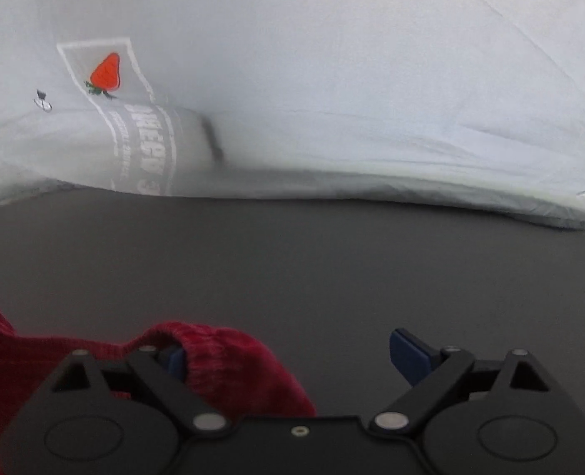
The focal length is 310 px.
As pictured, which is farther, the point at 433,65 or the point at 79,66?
the point at 79,66

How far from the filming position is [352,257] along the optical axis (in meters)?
0.248

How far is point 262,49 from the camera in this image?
0.171 m

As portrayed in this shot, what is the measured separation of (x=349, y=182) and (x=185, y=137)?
16.3 centimetres

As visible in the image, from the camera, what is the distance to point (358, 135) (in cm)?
23.7

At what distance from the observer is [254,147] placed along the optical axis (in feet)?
0.896

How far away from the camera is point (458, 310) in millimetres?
208

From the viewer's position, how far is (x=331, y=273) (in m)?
0.242

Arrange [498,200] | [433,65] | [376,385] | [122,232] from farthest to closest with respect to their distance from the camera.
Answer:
[122,232] → [498,200] → [376,385] → [433,65]

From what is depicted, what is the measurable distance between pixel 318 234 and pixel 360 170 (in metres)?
0.075

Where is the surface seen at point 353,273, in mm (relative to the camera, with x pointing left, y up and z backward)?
(-48, -28, -240)

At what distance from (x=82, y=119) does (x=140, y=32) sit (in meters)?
0.146

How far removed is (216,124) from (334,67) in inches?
4.60

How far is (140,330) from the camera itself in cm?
22.8

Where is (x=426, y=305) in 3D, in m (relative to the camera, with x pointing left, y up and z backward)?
(-0.102, -0.051, -0.215)

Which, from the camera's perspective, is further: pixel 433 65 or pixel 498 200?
pixel 498 200

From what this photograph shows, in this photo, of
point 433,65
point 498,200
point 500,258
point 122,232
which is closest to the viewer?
point 433,65

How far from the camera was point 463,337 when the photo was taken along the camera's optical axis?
195mm

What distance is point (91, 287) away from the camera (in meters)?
0.259

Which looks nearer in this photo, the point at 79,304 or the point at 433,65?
the point at 433,65

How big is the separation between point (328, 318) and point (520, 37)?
9.36 inches

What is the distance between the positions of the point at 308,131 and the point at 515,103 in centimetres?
16.7

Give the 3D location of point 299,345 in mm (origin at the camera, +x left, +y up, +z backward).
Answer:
(-5, -76, -209)
